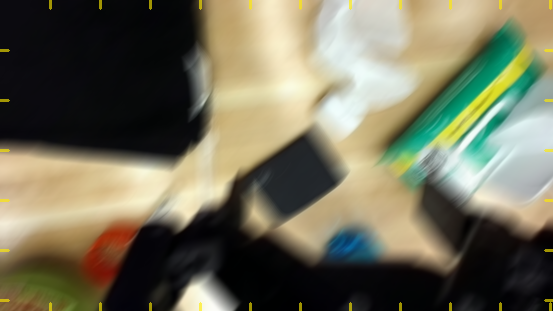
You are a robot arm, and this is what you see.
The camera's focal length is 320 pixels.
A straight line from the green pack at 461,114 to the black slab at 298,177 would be 0.23 m long.
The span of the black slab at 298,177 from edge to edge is 0.12 m.
